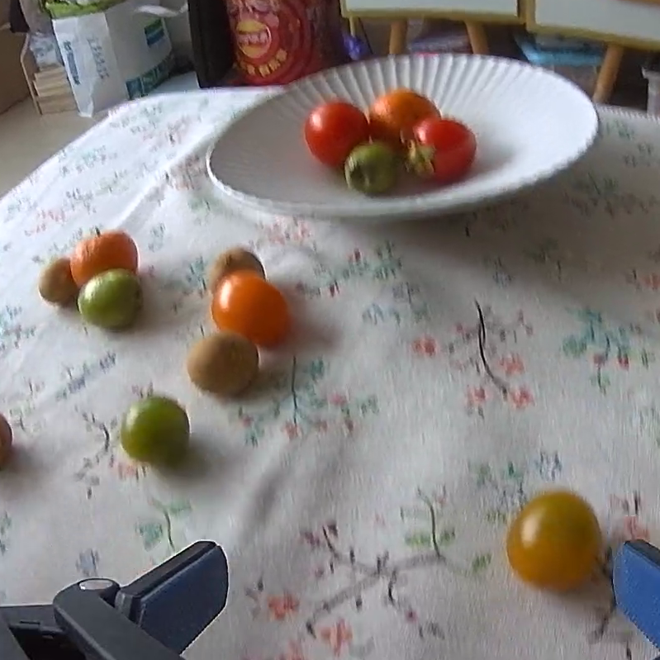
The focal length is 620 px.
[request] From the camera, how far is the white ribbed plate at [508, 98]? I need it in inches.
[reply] The camera is 13 in from the white ribbed plate at [508, 98].
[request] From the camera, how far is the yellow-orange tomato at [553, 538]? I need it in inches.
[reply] The camera is 7 in from the yellow-orange tomato at [553, 538].
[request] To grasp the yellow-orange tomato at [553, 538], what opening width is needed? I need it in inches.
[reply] That'd be about 1 in.
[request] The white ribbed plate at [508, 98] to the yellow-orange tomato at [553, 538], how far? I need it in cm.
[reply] Just about 28 cm.
